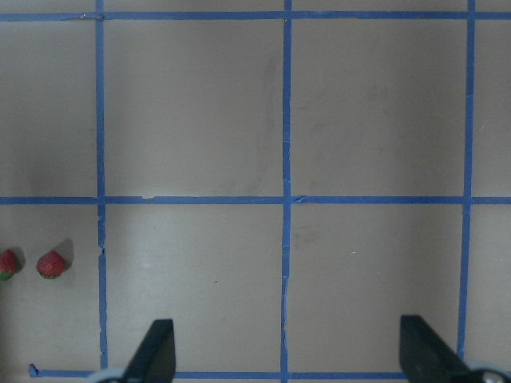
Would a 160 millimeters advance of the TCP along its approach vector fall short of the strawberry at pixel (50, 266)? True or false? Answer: True.
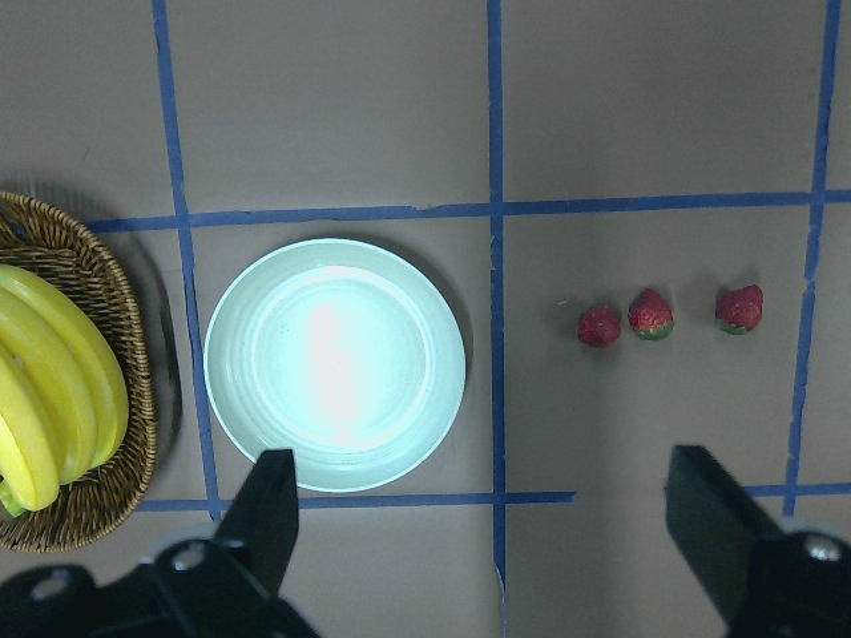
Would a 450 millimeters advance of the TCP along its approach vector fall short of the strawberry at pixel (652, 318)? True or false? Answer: False.
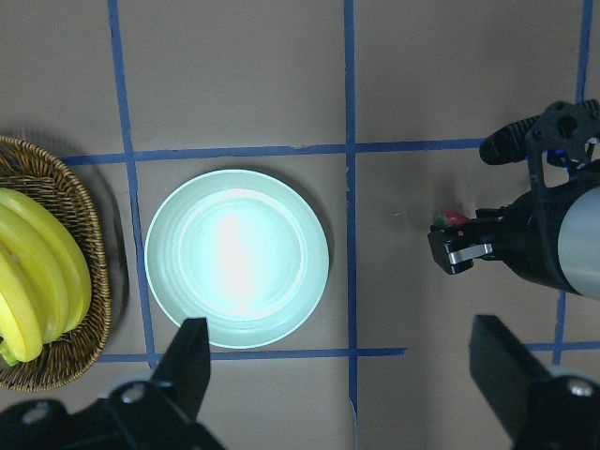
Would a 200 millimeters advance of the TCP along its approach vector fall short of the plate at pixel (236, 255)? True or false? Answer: True.
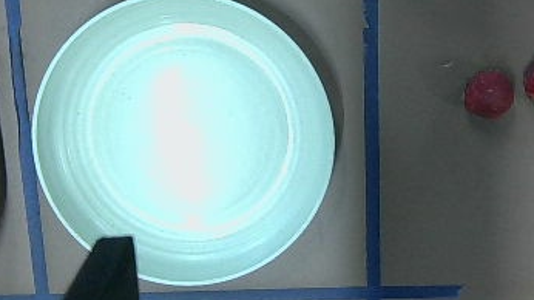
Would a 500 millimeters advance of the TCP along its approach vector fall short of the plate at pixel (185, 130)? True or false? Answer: False.
